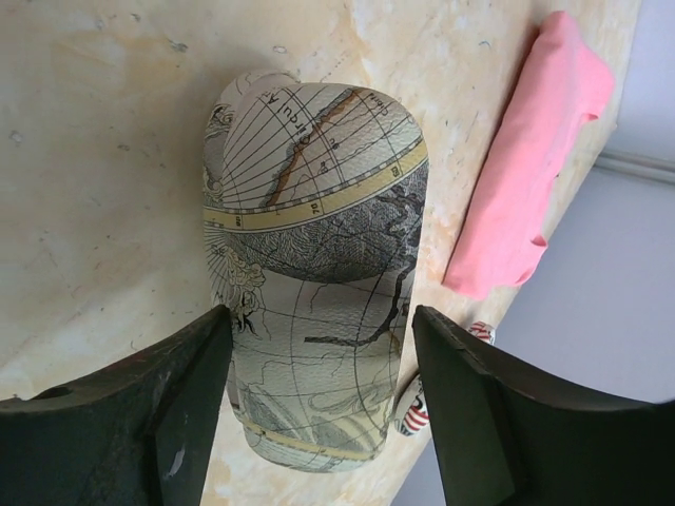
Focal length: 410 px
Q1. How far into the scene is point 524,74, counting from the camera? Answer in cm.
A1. Its depth is about 31.2cm.

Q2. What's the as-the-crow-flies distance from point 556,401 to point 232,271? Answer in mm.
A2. It's about 94mm.

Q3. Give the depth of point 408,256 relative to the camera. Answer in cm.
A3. Looks like 12.2cm.

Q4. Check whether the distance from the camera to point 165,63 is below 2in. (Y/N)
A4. N.

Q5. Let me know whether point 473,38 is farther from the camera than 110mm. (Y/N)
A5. Y.

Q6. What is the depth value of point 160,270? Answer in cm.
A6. About 16.2cm.

